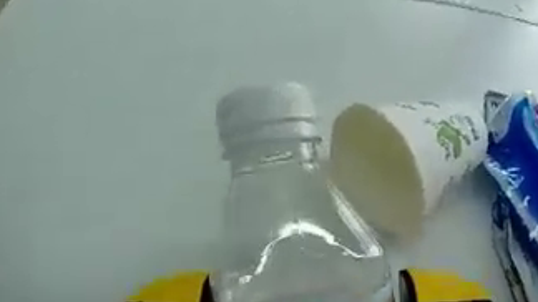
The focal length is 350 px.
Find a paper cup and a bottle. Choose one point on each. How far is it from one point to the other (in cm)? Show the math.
Paper cup: pixel (401, 155), depth ≈ 16.3 cm
Bottle: pixel (304, 297), depth ≈ 7.8 cm
Gap across the image ≈ 5.2 cm
Depth gap = 16.3 - 7.8 = 8.5 cm
Straight-line distance = √(gap across the image² + depth gap²) = √(5.2² + 8.5²) = 10.0 cm
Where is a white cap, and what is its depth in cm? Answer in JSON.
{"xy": [274, 113], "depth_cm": 9.2}
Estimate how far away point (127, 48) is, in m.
0.245
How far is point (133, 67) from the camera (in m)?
0.235
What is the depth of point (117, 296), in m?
0.140
